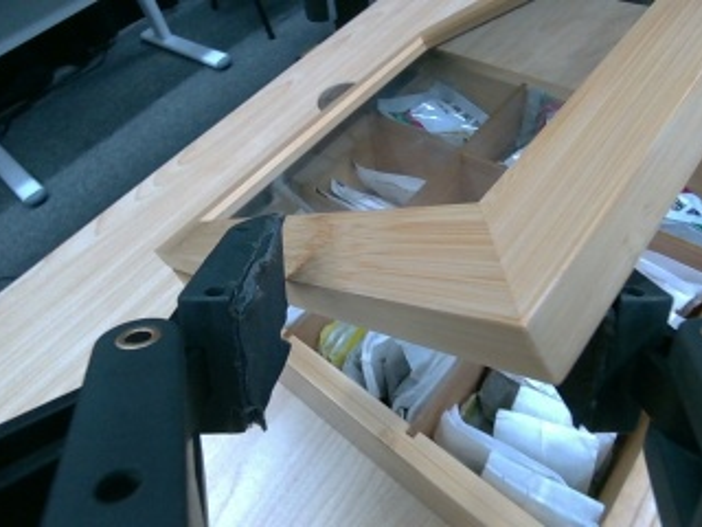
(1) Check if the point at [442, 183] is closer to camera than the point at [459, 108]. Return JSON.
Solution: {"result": true}
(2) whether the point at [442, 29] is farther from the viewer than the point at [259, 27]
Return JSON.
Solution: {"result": false}
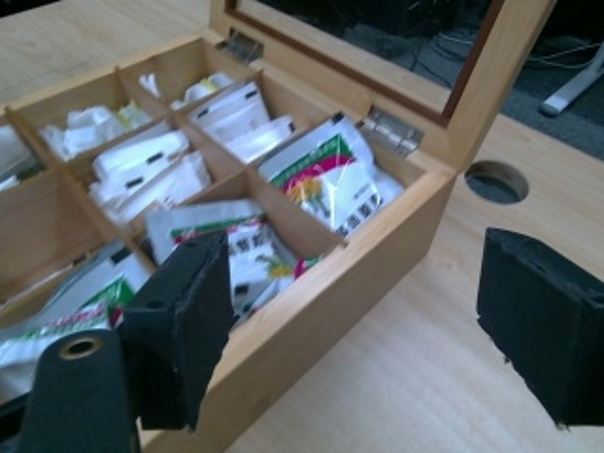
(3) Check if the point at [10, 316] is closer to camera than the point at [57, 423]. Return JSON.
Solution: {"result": false}
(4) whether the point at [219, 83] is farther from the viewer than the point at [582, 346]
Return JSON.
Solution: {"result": true}
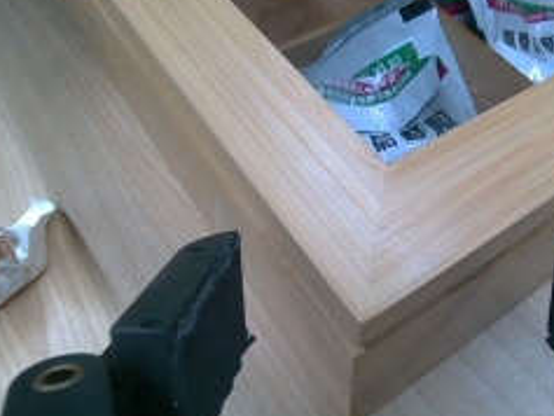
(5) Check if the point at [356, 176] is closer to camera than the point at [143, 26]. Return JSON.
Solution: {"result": true}
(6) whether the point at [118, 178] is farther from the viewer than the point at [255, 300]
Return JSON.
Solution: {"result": true}
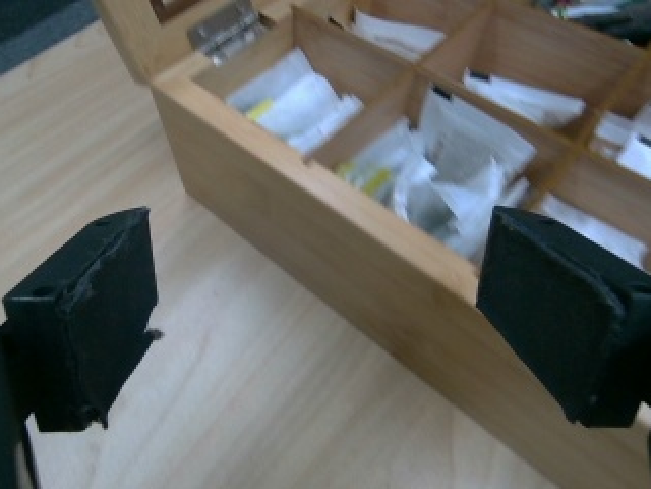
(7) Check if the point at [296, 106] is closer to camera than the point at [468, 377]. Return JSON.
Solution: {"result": false}
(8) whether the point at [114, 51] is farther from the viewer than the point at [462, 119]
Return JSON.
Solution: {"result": true}
